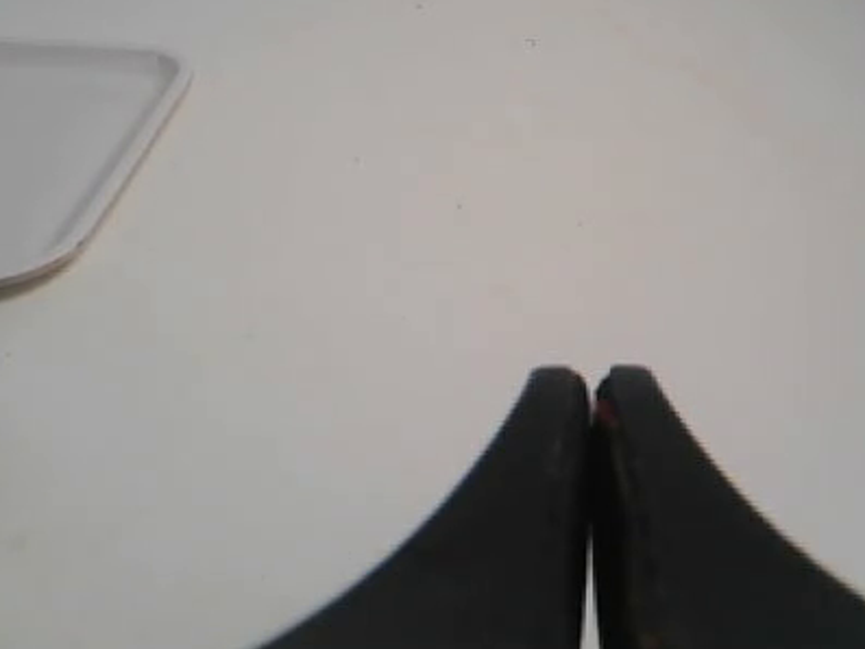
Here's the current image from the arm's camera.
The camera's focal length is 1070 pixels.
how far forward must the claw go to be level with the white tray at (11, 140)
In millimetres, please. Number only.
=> 361
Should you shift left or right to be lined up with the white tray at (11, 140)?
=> left
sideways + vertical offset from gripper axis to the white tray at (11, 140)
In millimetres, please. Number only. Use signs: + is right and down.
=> [-247, 70]
